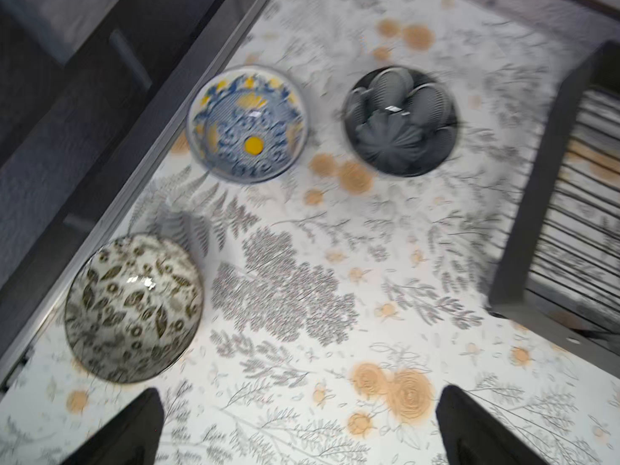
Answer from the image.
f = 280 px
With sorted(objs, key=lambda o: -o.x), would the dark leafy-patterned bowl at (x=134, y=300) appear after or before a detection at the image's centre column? after
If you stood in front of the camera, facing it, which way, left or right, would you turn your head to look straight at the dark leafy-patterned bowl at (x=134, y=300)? right
